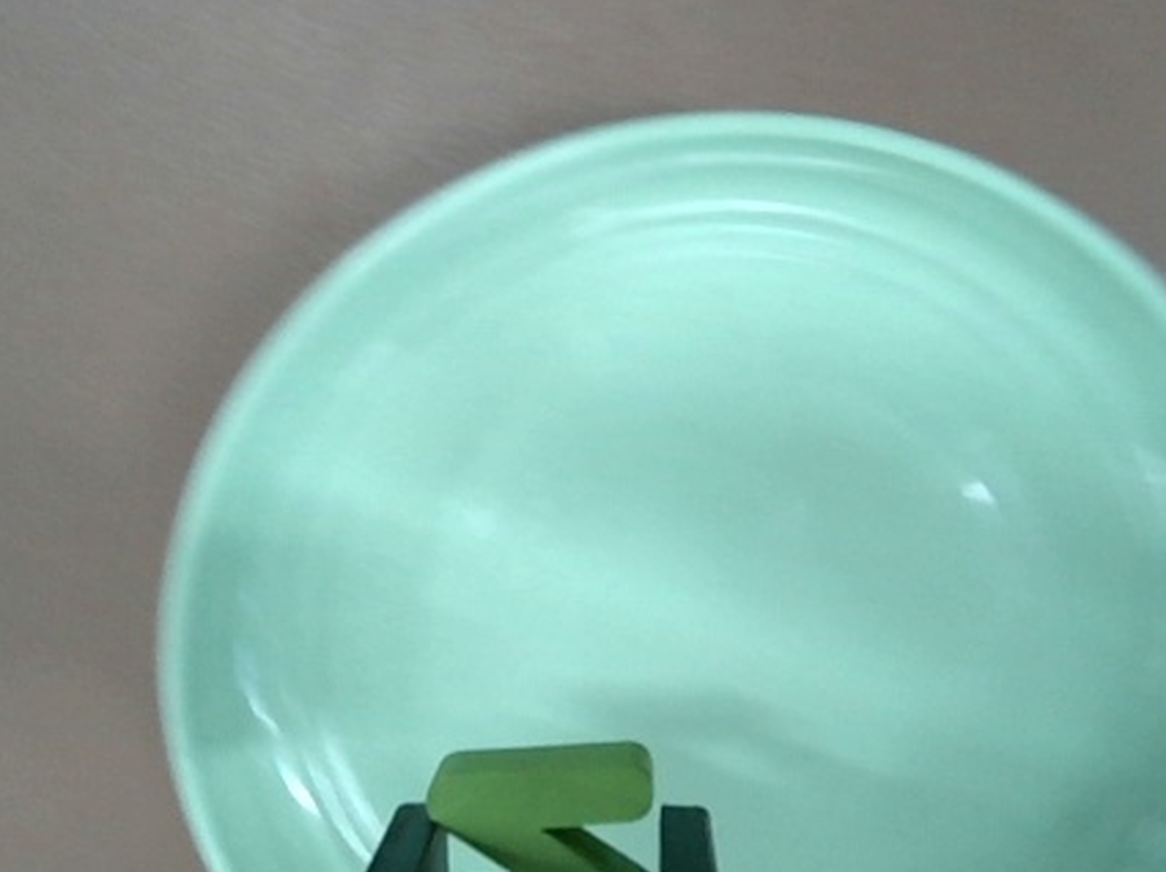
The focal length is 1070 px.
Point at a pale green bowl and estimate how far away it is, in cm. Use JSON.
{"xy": [761, 448], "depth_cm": 19.9}
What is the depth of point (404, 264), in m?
0.177
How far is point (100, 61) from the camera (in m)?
0.191
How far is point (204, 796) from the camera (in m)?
0.192
